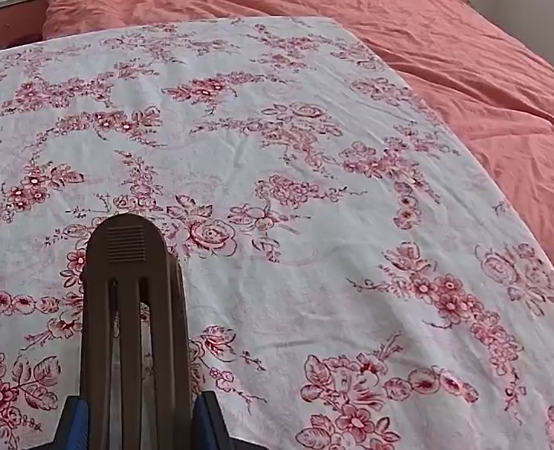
The z-distance from the camera to pixel <523, 256> is 19.1 cm.
The camera is separated from pixel <474, 146> by 74.2 cm.
The distance between the lens and pixel <135, 151> is 21.5 cm.
From where the picture was taken, pixel <417, 233> is about 19.2 cm away.
Pixel <154, 75> sits 27.9 cm from the camera.
Pixel <129, 353> sits 11.3 cm from the camera.
From the lens, pixel <342, 63> is about 31.3 cm away.
Taking depth into account, pixel <154, 75> and pixel <129, 353> are 21.2 cm apart.
